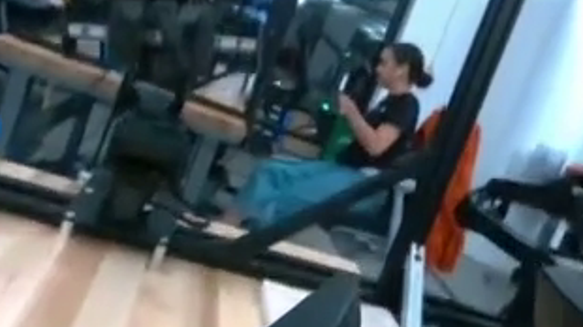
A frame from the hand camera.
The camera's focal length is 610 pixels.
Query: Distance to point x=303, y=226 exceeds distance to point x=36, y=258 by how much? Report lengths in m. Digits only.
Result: 0.15
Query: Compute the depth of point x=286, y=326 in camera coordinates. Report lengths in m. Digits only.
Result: 0.08
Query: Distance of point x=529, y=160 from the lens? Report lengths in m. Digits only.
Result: 4.10
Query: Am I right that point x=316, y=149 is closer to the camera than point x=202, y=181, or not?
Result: no
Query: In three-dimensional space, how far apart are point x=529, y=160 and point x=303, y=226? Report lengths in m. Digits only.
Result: 3.67
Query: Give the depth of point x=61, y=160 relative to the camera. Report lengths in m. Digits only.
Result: 2.73
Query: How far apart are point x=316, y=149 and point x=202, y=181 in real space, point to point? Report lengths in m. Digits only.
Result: 0.70
